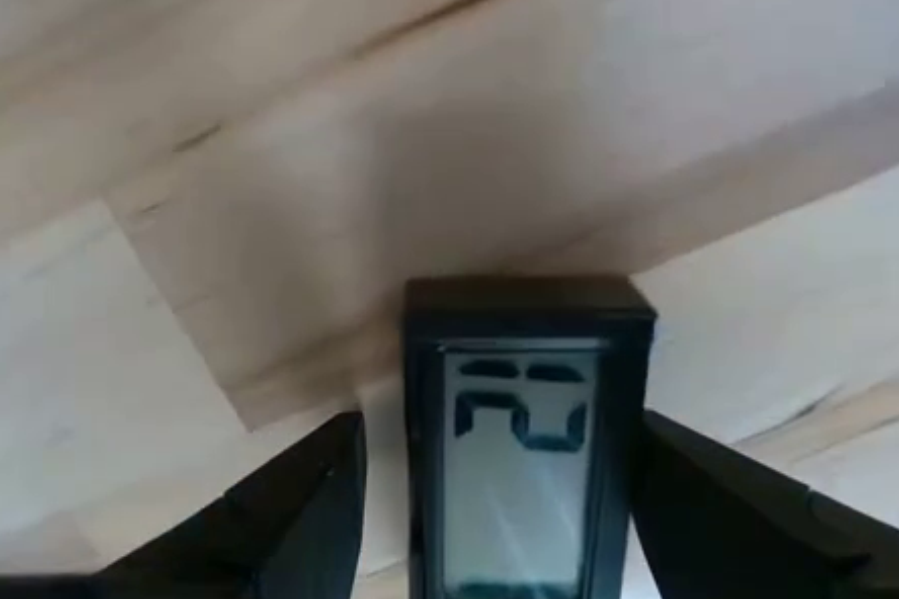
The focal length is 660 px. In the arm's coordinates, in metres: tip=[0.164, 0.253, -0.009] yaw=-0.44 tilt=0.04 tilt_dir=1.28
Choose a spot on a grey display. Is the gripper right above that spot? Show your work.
Grey display: at (527, 462)
Where the gripper would land: (505, 435)
Error right in the picture ≈ 0.002 m
Error up in the picture ≈ 0.000 m
Picture right, in the arm's axes = (cos(yaw), sin(yaw)) = (cos(-0.44), sin(-0.44)) = (0.905, -0.426)
Picture up, in the arm's axes = (-sin(yaw), cos(yaw)) = (0.426, 0.905)
Move = error right × picture right + error up × picture up = 0.002 × (0.905, -0.426) + 0.000 × (0.426, 0.905) = (0.002, -0.001) m
New position = tip + move = (0.164, 0.253) + (0.002, -0.001) = (0.166, 0.252) m
Distance to move = √(0.002² + (-0.001)²) = 0.002 m
Lined up (within 0.02 m)? 0.002 < 0.02, so yes
